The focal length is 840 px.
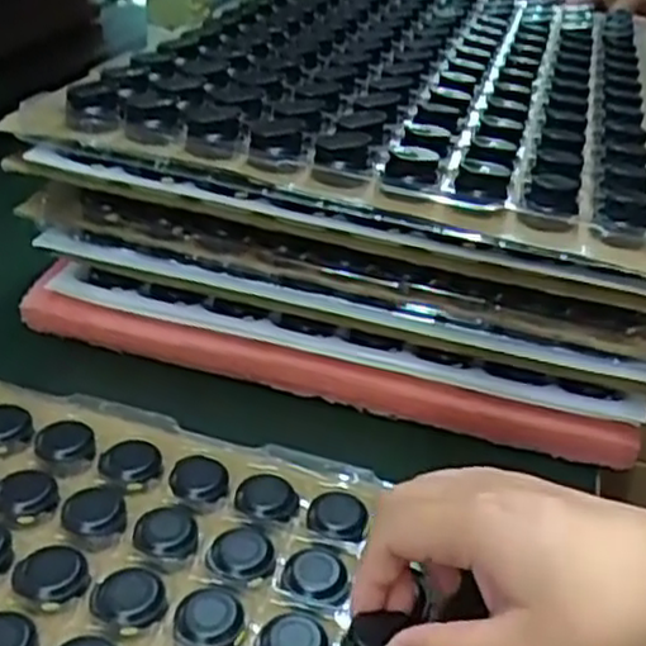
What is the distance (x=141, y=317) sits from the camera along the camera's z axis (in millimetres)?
506

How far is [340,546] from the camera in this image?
396 millimetres

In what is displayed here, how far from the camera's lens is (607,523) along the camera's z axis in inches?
11.85

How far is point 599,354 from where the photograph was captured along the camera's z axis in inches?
17.20

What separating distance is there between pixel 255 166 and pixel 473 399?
177 mm

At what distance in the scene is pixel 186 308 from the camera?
1.633ft

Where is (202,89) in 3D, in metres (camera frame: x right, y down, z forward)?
(-0.073, -0.141, 0.504)

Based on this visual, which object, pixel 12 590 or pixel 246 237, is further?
pixel 246 237

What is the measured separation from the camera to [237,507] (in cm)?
41.5

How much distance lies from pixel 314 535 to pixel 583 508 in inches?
5.47

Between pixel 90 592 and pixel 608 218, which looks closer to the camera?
pixel 90 592

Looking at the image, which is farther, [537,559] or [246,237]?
[246,237]

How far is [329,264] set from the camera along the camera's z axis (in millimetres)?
461

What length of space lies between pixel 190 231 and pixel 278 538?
0.181 m

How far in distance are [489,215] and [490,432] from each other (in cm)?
13.3

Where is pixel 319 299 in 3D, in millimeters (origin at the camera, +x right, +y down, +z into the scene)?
(-2, -13, 459)

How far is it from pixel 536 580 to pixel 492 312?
0.182 metres

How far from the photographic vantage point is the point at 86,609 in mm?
351

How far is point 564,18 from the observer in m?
0.757

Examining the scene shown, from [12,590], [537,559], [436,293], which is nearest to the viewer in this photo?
[537,559]

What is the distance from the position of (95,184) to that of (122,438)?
142 mm

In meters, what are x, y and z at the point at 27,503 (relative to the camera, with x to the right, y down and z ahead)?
(-0.140, 0.085, 0.400)

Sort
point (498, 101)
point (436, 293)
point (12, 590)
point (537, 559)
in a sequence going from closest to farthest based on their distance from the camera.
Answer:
point (537, 559), point (12, 590), point (436, 293), point (498, 101)
